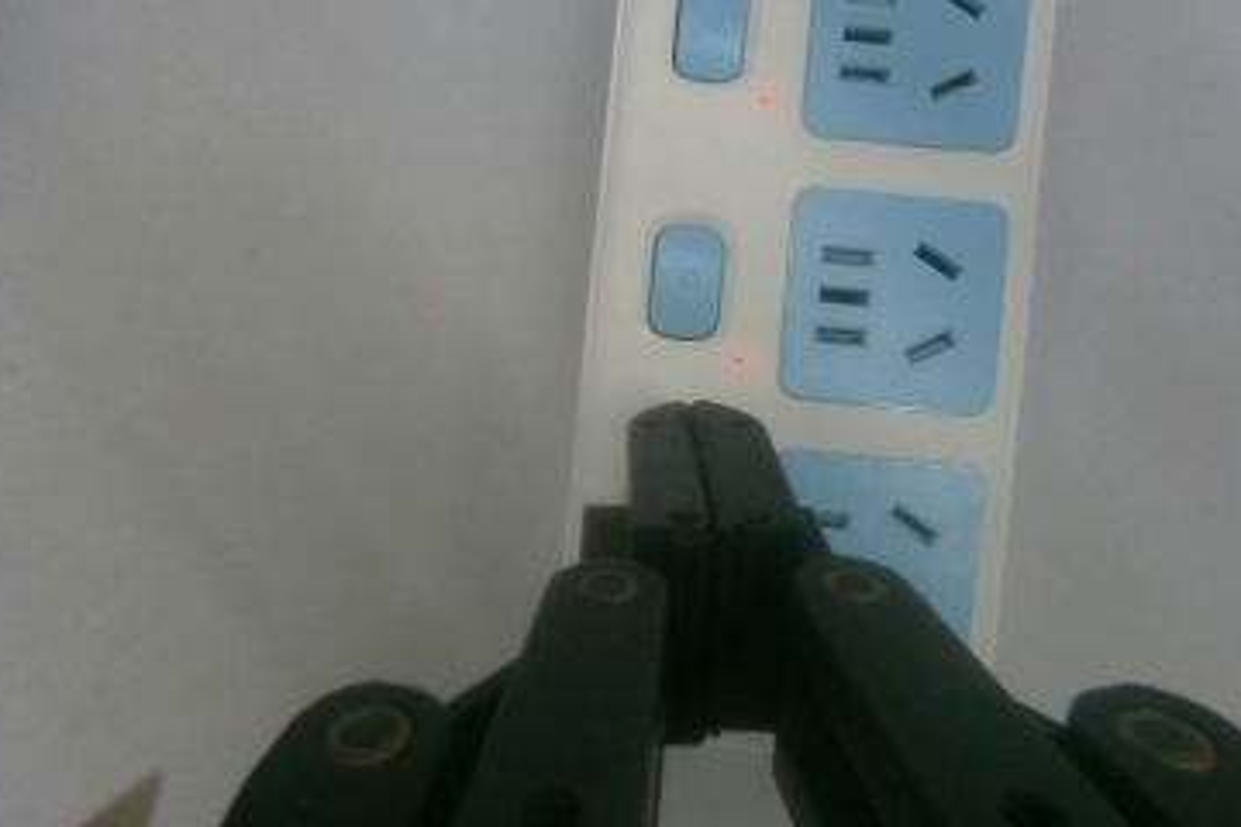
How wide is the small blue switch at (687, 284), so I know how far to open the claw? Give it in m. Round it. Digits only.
0.01
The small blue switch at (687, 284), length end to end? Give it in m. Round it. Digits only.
0.02
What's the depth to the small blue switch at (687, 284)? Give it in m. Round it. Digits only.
0.12
